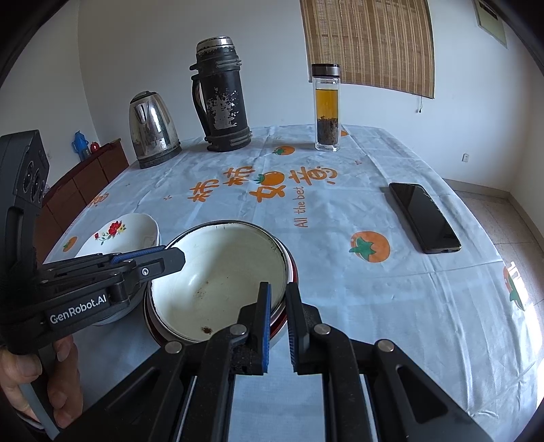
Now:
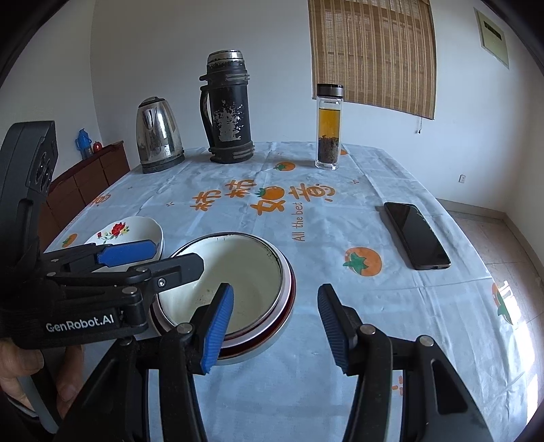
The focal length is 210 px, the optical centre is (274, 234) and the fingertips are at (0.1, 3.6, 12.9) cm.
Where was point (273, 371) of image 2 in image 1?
[279, 369]
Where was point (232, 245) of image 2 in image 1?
[229, 234]
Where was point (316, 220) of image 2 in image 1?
[319, 204]
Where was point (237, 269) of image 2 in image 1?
[236, 259]
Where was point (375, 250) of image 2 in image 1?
[382, 234]
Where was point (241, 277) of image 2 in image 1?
[241, 267]
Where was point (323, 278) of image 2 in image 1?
[328, 266]
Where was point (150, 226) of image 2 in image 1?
[145, 223]
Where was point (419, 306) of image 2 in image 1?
[430, 293]
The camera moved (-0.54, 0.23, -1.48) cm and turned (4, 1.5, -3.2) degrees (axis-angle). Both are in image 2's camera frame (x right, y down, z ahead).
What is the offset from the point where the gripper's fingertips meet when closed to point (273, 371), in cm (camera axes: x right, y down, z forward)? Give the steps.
Same point in image 1: (279, 369)
Lens distortion: too large to triangulate
Estimated depth ≈ 15.6 cm
Right of the camera ≈ 0.0 cm
Down from the camera ≈ 12.1 cm
From the fingertips = (right, down, depth) − fingertips = (0.0, 12.1, 15.6) − (0.1, 3.6, 12.9) = (-0.1, 8.5, 2.7) cm
Between the fingers? no
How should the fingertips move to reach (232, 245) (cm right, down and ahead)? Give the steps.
Same point in image 1: (229, 234)
Lens distortion: small
With the camera's turn undone = (229, 234) rotated by (-4, -1.5, 3.2) degrees = (223, 246)
Disparity in x = 223 − 232 = -9 px, too small to triangulate
Estimated depth ≈ 20.0 cm
Right of the camera = (x − centre x) × depth / focal length = (232 − 274) × 20.0 / 210 = -4.0 cm
Down from the camera = (y − centre y) × depth / focal length = (245 − 234) × 20.0 / 210 = 1.0 cm
From the fingertips = (right, down, depth) − fingertips = (-4.0, 1.0, 20.0) − (0.1, 3.6, 12.9) = (-4.1, -2.6, 7.1) cm
Between the fingers? no
